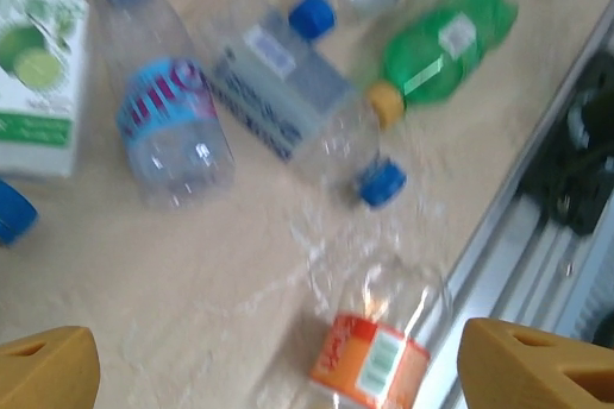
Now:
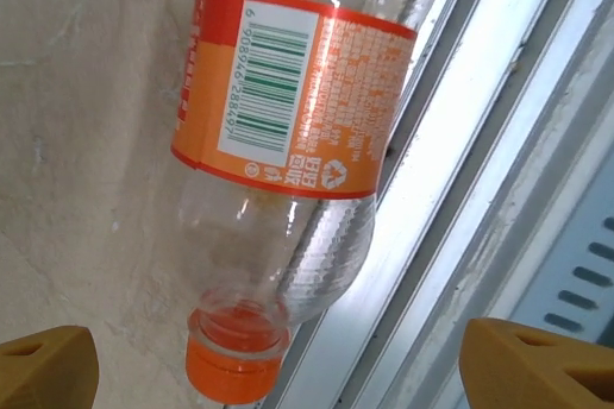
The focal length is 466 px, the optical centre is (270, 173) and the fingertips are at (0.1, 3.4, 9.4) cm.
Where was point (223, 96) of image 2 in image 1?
[361, 363]
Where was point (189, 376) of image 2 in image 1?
out of view
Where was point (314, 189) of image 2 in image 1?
out of view
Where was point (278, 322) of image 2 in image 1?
out of view
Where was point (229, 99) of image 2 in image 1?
[364, 365]
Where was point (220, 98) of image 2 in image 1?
[359, 364]
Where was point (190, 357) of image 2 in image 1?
out of view
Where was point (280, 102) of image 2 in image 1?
[384, 373]
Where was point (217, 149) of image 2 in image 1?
[354, 386]
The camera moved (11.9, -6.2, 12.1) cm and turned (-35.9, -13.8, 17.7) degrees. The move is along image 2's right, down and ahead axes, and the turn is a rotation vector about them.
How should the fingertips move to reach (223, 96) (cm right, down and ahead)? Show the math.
Match in image 1: (361, 363)
Lens distortion: small
With the camera's turn undone = (361, 363) rotated by (35.9, 13.8, -17.7) degrees = (494, 7)
Parallax in x = 494 − 223 = 271 px
Pixels from centre = 494 − 270 = 224 px
Depth = (focal length × move right − pixels from centre × move ahead) / parallax = (466 × 11.9 − 224 × 12.1) / 271 = (5545.4 − 2710.4) / 271 = 2835 / 271 = 10.5 cm
Right of the camera = (x − centre x) × depth / focal length = (223 − 270) × 10.5 / 466 = -1.1 cm
Down from the camera = (y − centre y) × depth / focal length = (96 − 173) × 10.5 / 466 = -1.7 cm
Offset = (right, down, depth) − fingertips = (-1.1, -1.7, 10.5) − (0.1, 3.4, 9.4) = (-1.2, -5.1, 1.1) cm
Between the fingers? no
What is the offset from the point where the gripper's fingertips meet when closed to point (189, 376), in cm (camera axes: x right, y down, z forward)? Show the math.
Match in image 1: out of view, so can't triangulate
Depth ≈ 14.0 cm
Right of the camera = (x − centre x) × depth / focal length = (189 − 270) × 14.0 / 466 = -2.4 cm
Down from the camera = (y − centre y) × depth / focal length = (376 − 173) × 14.0 / 466 = 6.1 cm
Offset = (right, down, depth) − fingertips = (-2.4, 6.1, 14.0) − (0.1, 3.4, 9.4) = (-2.5, 2.7, 4.6) cm
Between the fingers? no
